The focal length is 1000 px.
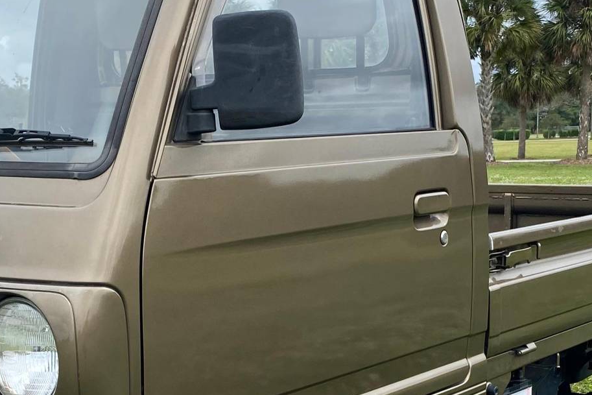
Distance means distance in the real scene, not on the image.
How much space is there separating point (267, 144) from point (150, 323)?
651 millimetres

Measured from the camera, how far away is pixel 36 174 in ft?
7.57

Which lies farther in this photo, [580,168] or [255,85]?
[580,168]

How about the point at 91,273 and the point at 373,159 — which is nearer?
the point at 91,273

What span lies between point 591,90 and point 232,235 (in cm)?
4629

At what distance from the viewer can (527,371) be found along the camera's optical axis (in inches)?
163

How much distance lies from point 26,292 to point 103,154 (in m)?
0.38

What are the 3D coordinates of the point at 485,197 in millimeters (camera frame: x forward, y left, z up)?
(3491, -641, -4)

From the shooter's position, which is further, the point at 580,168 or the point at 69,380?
the point at 580,168

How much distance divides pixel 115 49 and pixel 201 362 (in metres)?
0.81

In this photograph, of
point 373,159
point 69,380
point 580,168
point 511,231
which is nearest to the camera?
point 69,380

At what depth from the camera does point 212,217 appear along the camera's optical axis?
2.43 meters

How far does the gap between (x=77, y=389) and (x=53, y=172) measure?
0.53 metres

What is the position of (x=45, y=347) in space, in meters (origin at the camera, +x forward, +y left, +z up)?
(2.14, 0.55, -0.33)

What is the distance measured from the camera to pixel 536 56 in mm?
48493

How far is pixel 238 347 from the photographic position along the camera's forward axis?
2.48 meters

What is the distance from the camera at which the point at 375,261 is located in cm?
295

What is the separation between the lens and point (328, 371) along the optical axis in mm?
2784

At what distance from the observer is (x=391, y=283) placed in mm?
3013

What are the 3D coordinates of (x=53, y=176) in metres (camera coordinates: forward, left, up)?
(2.29, 0.56, 0.05)

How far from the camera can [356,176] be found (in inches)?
114

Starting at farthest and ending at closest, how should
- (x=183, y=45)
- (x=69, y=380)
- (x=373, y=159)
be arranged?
(x=373, y=159) → (x=183, y=45) → (x=69, y=380)

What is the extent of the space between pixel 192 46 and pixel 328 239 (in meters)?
0.67
